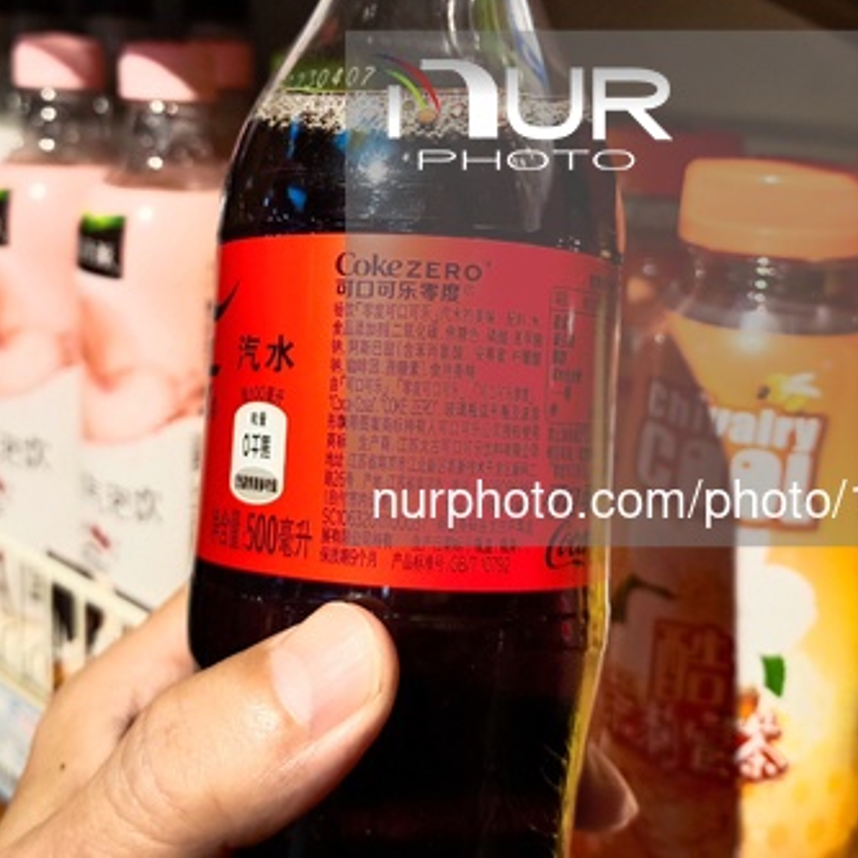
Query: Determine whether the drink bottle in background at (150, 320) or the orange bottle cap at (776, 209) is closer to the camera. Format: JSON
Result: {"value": "orange bottle cap"}
